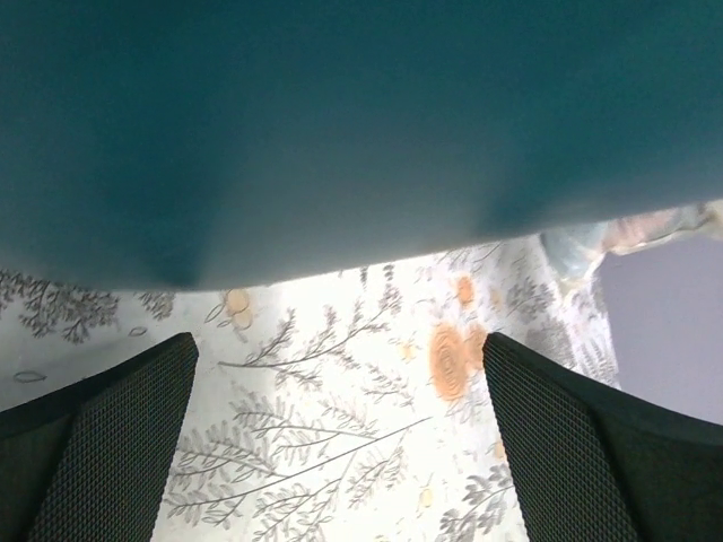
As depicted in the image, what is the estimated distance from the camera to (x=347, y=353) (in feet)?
0.746

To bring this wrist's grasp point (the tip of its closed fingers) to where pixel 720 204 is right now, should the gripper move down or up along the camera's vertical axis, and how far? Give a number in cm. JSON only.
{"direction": "up", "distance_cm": 7.3}

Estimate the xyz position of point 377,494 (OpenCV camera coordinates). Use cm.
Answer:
(0.7, 10.4, 22.4)

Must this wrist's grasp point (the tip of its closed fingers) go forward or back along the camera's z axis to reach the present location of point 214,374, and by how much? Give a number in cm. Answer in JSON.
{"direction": "forward", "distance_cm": 2.3}

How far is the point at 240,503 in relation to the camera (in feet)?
0.557

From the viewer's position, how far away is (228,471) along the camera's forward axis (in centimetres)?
16.9

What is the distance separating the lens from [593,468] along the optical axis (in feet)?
0.280

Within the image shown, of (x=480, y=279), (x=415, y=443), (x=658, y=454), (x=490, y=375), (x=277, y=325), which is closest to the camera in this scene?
(x=658, y=454)

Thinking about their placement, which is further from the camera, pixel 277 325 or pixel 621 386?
pixel 621 386

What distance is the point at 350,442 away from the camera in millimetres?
218

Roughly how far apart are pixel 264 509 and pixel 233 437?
3.0 centimetres

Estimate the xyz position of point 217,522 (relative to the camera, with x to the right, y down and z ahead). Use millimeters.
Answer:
(-49, 86, 162)

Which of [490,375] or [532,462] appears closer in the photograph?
[532,462]

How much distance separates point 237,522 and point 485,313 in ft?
0.737

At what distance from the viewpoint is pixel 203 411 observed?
0.166 metres

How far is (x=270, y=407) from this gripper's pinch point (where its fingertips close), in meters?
0.059

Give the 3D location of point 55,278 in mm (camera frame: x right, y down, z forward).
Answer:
(-87, 2, 135)

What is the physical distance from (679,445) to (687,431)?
0.012m

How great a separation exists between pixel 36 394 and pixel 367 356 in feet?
0.469

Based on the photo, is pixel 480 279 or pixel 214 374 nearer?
pixel 214 374

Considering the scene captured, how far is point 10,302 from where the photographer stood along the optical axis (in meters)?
0.129

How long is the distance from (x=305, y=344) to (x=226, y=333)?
40 millimetres

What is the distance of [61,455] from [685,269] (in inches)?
26.29

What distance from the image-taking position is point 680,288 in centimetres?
58.6

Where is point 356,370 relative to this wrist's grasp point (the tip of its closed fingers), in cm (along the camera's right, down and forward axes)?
(0.4, 2.7, 8.1)

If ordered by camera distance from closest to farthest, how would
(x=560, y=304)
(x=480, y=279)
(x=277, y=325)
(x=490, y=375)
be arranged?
(x=490, y=375) < (x=277, y=325) < (x=480, y=279) < (x=560, y=304)

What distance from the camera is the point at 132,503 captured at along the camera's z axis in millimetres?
102
